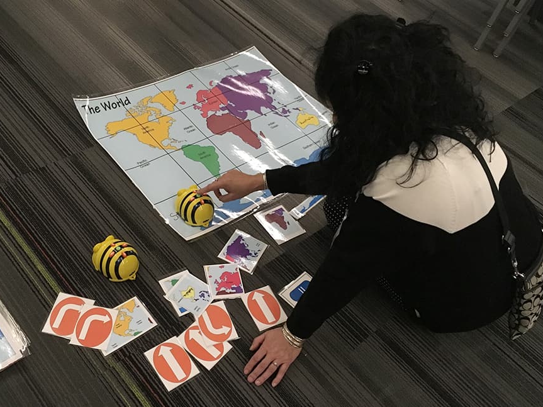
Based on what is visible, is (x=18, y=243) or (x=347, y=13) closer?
(x=18, y=243)

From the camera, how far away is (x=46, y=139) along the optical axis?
1610 mm

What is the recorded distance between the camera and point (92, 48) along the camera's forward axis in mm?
1910

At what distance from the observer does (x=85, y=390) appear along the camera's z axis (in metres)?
1.16

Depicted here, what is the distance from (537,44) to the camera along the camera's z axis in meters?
2.44

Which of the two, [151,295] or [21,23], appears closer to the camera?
[151,295]

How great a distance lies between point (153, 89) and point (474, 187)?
1.20 metres

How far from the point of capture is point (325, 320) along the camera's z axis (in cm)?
130

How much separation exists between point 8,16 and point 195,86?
0.79 metres

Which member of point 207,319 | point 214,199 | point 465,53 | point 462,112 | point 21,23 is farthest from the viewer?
point 465,53

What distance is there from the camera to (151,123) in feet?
5.52

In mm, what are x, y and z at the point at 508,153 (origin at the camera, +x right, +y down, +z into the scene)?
(852, -181, 1926)

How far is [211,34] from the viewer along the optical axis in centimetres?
208

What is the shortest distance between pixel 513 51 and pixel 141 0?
1.62 m

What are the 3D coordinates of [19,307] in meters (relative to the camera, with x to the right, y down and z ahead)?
(-0.60, 0.25, 1.25)

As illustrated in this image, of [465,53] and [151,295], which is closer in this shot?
[151,295]

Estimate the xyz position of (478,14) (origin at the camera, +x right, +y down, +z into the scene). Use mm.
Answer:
(982, -895, 2541)

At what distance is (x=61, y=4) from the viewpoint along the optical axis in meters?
2.06

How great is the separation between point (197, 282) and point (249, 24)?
1.23m

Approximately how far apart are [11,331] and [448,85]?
3.47ft

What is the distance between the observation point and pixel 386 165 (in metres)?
0.91

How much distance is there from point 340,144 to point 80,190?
0.88m

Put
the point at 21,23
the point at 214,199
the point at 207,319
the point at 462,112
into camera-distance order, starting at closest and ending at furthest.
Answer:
the point at 462,112 < the point at 207,319 < the point at 214,199 < the point at 21,23
